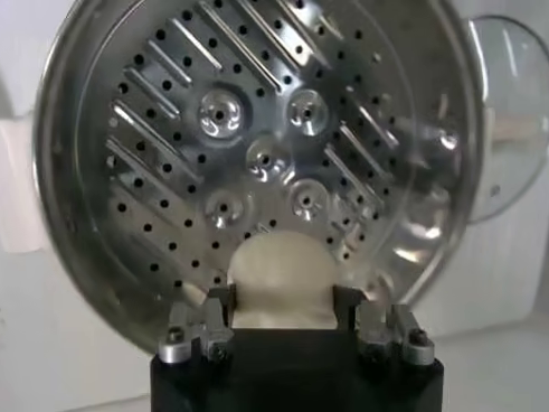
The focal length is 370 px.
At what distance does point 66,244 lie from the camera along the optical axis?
20.4 cm

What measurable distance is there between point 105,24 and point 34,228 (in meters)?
0.128

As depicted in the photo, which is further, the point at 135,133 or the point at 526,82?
the point at 526,82

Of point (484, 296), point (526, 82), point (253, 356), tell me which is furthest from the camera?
point (484, 296)

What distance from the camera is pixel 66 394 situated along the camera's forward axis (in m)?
0.445

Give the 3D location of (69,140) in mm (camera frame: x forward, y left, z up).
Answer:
(233, 133, 42)

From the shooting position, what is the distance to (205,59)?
0.867ft

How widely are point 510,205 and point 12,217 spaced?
25.20 inches

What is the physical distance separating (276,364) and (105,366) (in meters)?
0.401

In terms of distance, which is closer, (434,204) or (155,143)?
(155,143)

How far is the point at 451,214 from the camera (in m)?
0.287

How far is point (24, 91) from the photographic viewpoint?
35.9 centimetres

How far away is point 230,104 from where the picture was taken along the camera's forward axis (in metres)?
0.276

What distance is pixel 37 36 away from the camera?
352mm

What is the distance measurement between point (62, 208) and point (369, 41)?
25.8cm

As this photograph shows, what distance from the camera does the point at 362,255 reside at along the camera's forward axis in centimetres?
33.5

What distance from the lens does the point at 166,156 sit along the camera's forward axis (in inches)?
10.84

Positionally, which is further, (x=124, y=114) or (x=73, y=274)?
(x=124, y=114)

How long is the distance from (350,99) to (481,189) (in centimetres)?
35.4

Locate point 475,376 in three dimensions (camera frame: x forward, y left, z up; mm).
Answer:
(524, -288, -244)

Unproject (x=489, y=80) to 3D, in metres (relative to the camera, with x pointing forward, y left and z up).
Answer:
(0.512, -0.298, 0.175)

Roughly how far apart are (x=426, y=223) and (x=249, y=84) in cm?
18.3

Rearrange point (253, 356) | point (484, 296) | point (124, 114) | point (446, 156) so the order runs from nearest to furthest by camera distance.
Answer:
point (253, 356) → point (124, 114) → point (446, 156) → point (484, 296)
